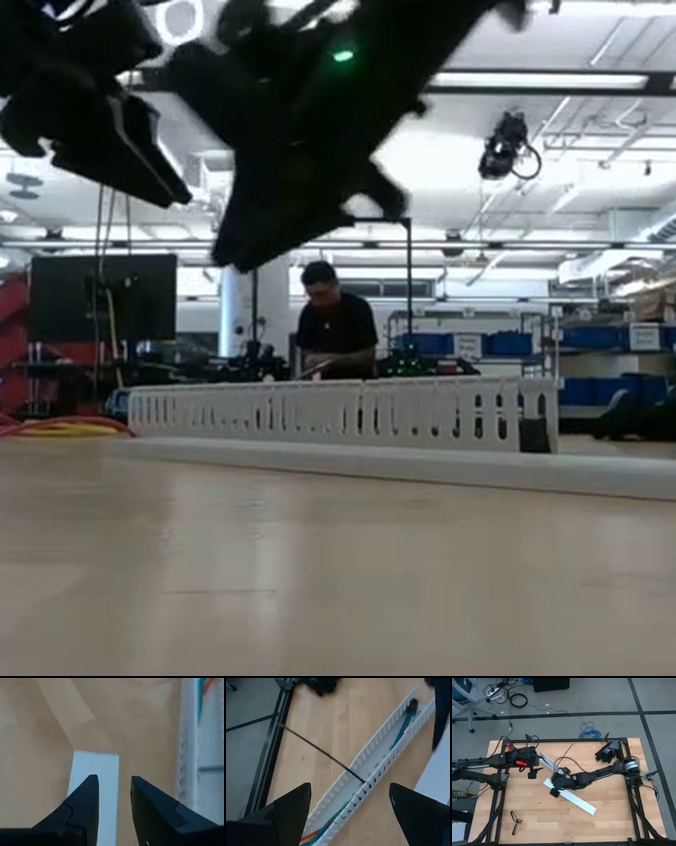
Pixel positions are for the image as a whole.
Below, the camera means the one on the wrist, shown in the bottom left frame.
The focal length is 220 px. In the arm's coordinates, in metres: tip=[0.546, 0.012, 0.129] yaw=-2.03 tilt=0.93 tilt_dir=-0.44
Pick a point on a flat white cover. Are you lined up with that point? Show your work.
Flat white cover: at (107, 798)
Where the gripper would land if lowered straight down: (105, 832)
Offset right in the picture ≈ 0.003 m
Offset up in the picture ≈ 0.033 m
Picture right, in the arm's axes = (cos(yaw), sin(yaw)) = (cos(-2.03), sin(-2.03)) = (-0.443, -0.896)
Picture up, in the arm's axes = (-sin(yaw), cos(yaw)) = (0.896, -0.443)
Move = offset right × picture right + offset up × picture up = 0.003 × (-0.443, -0.896) + 0.033 × (0.896, -0.443) = (0.028, -0.017) m
Goal = tip + move = (0.546, 0.012) + (0.028, -0.017) = (0.574, -0.005) m
Distance to move = √(0.028² + (-0.017)²) = 0.033 m
Lined up (within 0.02 m)? 0.033 ≥ 0.02, so no
